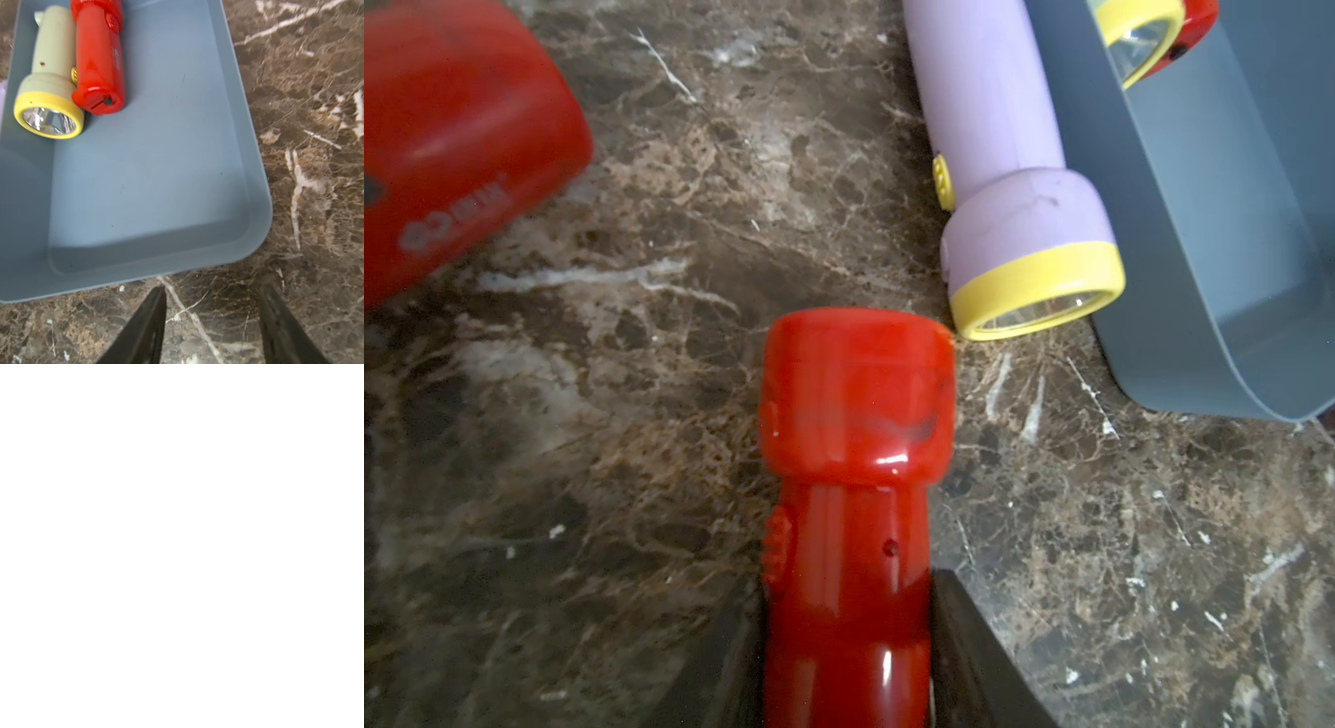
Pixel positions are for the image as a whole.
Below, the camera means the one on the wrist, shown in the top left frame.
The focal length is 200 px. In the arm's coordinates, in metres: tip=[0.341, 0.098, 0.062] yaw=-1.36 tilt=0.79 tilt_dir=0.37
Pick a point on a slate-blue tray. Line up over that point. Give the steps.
Slate-blue tray: pixel (141, 188)
Spot straight below the gripper: (224, 282)
Offset right in the picture: about -0.067 m
Offset up in the picture: about 0.064 m
Picture right, in the arm's axes = (cos(yaw), sin(yaw)) = (cos(-1.36), sin(-1.36)) = (0.209, -0.978)
Picture up, in the arm's axes = (-sin(yaw), cos(yaw)) = (0.978, 0.209)
Move = offset right * picture right + offset up * picture up = -0.067 * (0.209, -0.978) + 0.064 * (0.978, 0.209) = (0.049, 0.079) m
Goal = tip + move = (0.341, 0.098) + (0.049, 0.079) = (0.390, 0.177) m
Length of the move = sqrt(0.049^2 + 0.079^2) = 0.093 m
Lined up already (within 0.02 m)? 0.093 >= 0.02, so no
